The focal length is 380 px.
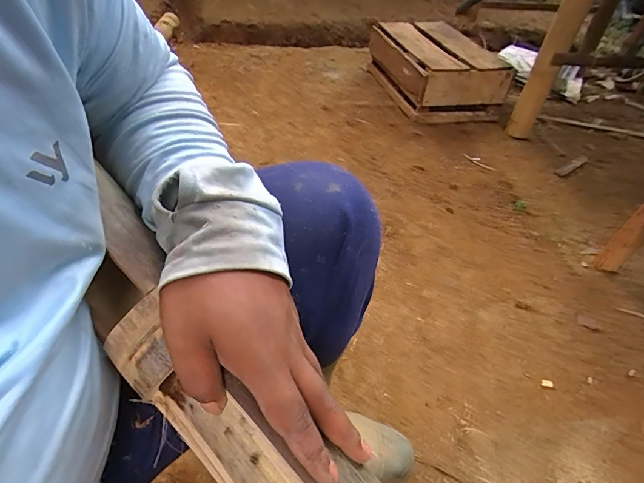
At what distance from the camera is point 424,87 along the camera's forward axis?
1.319 metres

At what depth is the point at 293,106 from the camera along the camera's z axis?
151.3cm

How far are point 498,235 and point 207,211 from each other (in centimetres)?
95.3

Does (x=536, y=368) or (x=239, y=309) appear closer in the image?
(x=239, y=309)

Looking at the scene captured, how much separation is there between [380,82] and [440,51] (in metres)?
0.322

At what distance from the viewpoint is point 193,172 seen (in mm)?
247

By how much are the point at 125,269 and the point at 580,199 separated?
1.303 metres

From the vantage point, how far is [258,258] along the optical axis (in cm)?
24.0

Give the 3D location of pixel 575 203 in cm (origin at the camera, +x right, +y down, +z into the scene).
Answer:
(76.1, -11.4, 114.9)

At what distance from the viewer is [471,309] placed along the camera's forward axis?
2.762 feet

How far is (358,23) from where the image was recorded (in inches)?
92.12

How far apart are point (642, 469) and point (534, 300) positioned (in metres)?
0.341

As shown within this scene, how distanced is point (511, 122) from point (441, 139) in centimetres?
24.4

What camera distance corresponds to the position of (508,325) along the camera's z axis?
2.681 feet

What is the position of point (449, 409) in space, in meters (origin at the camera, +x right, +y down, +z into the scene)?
(0.230, 0.302, 0.690)

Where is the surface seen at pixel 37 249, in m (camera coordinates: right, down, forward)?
(-0.146, 0.004, 0.196)

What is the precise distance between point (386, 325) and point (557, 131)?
3.699ft

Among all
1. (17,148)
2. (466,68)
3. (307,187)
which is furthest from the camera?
(466,68)

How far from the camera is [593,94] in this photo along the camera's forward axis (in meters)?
1.781

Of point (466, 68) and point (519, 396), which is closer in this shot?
point (519, 396)

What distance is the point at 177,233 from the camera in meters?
0.246

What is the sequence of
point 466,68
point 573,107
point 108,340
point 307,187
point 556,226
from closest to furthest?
1. point 108,340
2. point 307,187
3. point 556,226
4. point 466,68
5. point 573,107

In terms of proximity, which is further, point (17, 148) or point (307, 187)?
point (307, 187)
